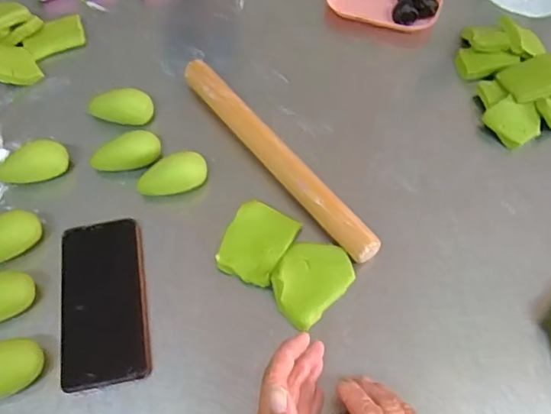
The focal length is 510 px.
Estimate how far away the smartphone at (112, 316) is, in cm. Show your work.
Edges: (93, 224), (106, 385)
Physical size parallel to the image plane: about 14.7 cm
Apparent size = sqrt((106 - 93)^2 + (385 - 224)^2) = 162 px
Distance from the camera = focal length * physical size / apparent size = 510 * 14.7 / 162 = 46.3 cm
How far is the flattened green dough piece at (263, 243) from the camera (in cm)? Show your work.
Edges: (274, 209), (237, 277)
Physical size parallel to the image plane: about 7.5 cm
Apparent size = sqrt((274 - 237)^2 + (277 - 209)^2) = 77 px
Distance from the camera = focal length * physical size / apparent size = 510 * 7.5 / 77 = 49.7 cm
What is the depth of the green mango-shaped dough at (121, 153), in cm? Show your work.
Edges: (90, 161), (161, 143)
Physical size parallel to the image plane: about 7.7 cm
Apparent size = sqrt((161 - 90)^2 + (161 - 143)^2) = 73 px
Distance from the camera = focal length * physical size / apparent size = 510 * 7.7 / 73 = 53.8 cm
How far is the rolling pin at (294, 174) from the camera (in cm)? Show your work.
Edges: (188, 64), (372, 256)
Physical size parallel to the image plane: about 28.1 cm
Apparent size = sqrt((372 - 188)^2 + (256 - 64)^2) = 266 px
Distance from the camera = focal length * physical size / apparent size = 510 * 28.1 / 266 = 53.9 cm
